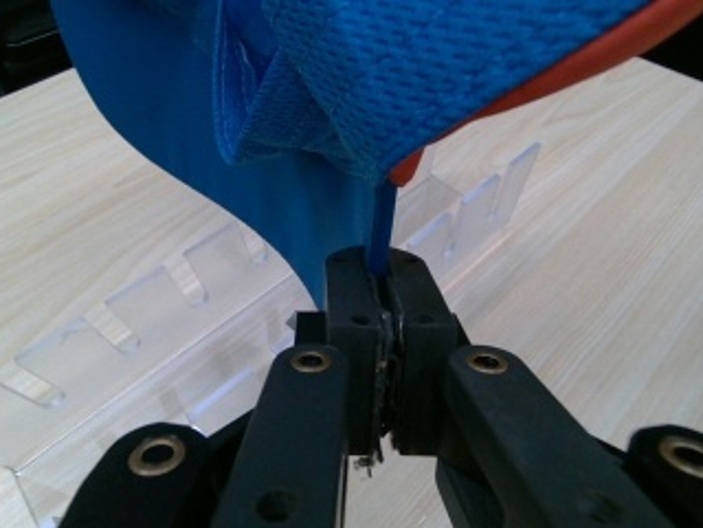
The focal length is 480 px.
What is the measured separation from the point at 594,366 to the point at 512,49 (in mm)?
227

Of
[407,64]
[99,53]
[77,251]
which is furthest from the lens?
[77,251]

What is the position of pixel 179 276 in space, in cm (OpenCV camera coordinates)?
(-8.4, 0.6, 22.8)

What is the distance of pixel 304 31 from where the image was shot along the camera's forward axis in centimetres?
7.1

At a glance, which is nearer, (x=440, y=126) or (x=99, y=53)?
(x=440, y=126)

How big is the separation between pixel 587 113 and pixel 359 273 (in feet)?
1.189

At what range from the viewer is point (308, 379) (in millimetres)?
68

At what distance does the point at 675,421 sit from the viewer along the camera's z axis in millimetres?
238

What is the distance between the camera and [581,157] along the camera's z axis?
35.4cm

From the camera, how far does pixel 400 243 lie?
0.300 meters

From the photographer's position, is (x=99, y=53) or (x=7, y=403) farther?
(x=7, y=403)

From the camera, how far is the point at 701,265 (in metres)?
0.296

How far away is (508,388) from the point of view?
0.223 feet

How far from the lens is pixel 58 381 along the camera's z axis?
0.199 meters

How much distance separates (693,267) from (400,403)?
0.291 m

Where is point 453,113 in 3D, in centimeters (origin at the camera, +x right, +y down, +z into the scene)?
(1.6, -2.4, 7.8)

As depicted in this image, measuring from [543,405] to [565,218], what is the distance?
28.2 centimetres

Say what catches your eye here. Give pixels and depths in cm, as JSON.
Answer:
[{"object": "rack", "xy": [139, 320], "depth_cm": 21.3}]
